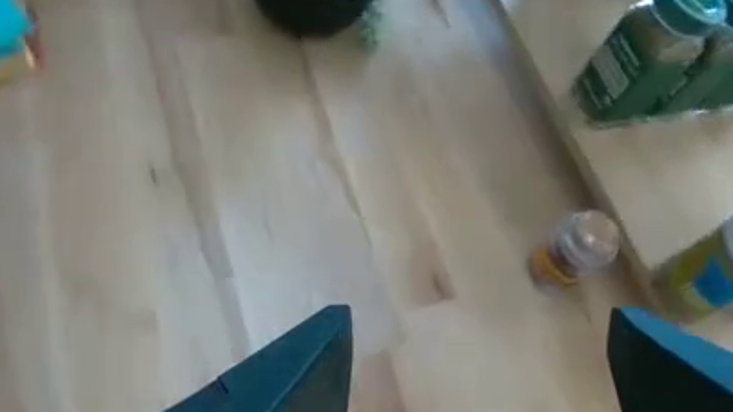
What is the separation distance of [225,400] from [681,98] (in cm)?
42.8

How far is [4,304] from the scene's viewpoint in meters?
0.314

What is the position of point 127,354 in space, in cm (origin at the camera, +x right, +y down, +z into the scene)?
(-12.2, 7.7, 31.4)

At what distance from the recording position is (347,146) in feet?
1.350

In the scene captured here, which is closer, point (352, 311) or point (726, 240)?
point (726, 240)

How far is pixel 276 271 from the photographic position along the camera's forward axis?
1.164ft

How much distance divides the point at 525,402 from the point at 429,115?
0.217 m

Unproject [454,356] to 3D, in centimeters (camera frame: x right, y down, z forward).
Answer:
(5.4, 9.2, 35.2)

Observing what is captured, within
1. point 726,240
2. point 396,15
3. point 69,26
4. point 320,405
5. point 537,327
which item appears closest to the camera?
point 320,405

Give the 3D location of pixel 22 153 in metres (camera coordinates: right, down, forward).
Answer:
(-0.195, -0.030, 0.357)

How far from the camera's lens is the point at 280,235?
368mm

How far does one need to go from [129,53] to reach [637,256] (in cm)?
36.1

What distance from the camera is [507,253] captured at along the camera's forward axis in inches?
15.67

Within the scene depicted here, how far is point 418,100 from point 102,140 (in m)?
0.216

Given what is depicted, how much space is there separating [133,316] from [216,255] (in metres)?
0.055

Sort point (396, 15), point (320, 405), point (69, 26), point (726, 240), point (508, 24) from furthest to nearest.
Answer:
point (396, 15), point (508, 24), point (69, 26), point (726, 240), point (320, 405)

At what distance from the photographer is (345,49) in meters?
0.454

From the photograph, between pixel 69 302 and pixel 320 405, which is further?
pixel 69 302

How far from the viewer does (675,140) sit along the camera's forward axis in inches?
16.91

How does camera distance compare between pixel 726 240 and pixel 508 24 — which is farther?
pixel 508 24

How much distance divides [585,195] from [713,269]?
0.143 metres

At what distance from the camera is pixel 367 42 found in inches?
18.02

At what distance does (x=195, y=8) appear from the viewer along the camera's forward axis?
44.1 cm
